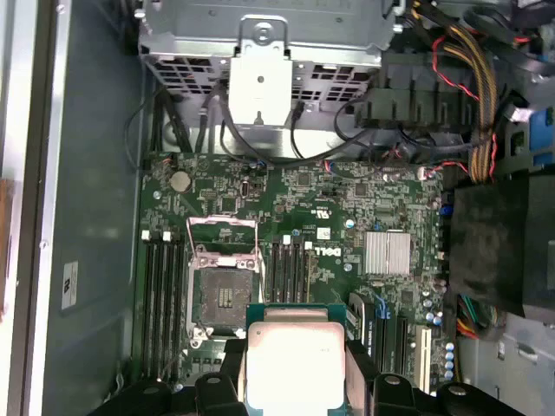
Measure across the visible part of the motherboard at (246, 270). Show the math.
True span ≈ 30.6 cm
Edges: (136, 267), (437, 277)
Apparent span = √((437 − 136)² + (277 − 267)²) = 301 px
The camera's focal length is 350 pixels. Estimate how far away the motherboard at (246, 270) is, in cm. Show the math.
Depth = focal length × true span / apparent span = 350 × 30.6 / 301 = 35.6 cm
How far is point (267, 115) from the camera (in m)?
0.22
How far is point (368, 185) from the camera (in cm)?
35.1
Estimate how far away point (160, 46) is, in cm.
23.2
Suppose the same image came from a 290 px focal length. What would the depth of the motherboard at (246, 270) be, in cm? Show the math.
Depth = focal length × true span / apparent span = 290 × 30.6 / 301 = 29.5 cm
